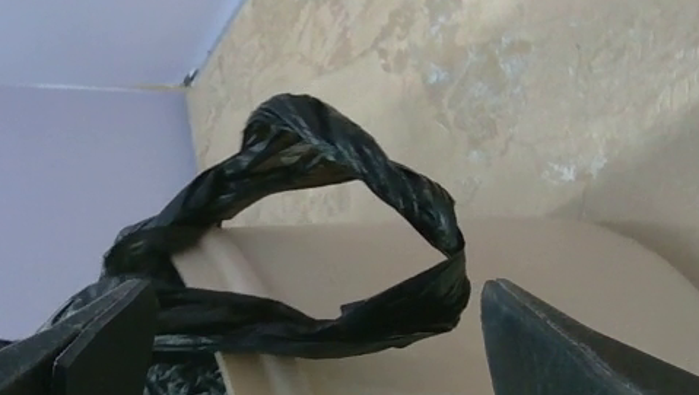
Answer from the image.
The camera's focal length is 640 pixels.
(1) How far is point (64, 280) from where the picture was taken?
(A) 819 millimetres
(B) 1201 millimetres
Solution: (A)
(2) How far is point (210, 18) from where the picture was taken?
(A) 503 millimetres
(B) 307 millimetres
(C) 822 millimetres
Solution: (C)
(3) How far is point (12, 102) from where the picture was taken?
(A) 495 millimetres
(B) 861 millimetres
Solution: (B)
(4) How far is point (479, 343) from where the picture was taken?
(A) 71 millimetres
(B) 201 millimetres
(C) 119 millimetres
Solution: (B)
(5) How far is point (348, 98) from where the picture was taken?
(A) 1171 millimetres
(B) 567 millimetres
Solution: (B)
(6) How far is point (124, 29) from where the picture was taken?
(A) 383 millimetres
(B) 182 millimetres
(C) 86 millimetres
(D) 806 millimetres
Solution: (D)
